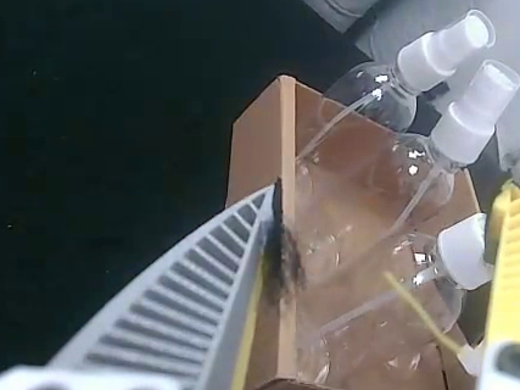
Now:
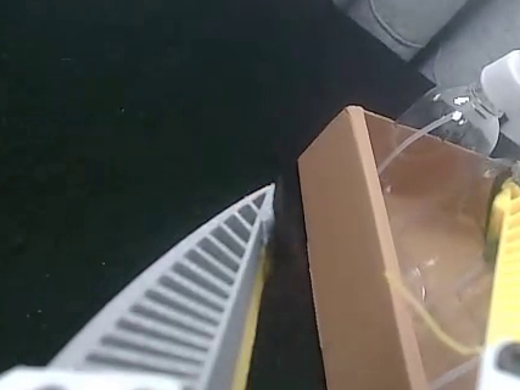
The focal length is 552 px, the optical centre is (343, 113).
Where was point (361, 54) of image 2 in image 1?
[292, 23]
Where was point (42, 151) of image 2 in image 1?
out of view
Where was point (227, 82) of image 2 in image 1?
[149, 48]
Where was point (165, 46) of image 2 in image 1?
[83, 9]
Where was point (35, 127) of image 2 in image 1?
out of view
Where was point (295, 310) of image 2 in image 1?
hidden
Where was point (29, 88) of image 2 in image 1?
out of view
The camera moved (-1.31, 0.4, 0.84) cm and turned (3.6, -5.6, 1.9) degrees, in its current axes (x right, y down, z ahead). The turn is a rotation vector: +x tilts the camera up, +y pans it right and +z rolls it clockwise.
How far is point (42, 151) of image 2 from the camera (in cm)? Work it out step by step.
In image 1: out of view, so can't triangulate
Depth by eye ~ 22.7 cm
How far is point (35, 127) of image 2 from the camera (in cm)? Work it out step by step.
In image 1: out of view, so can't triangulate
Depth by eye ~ 23.2 cm
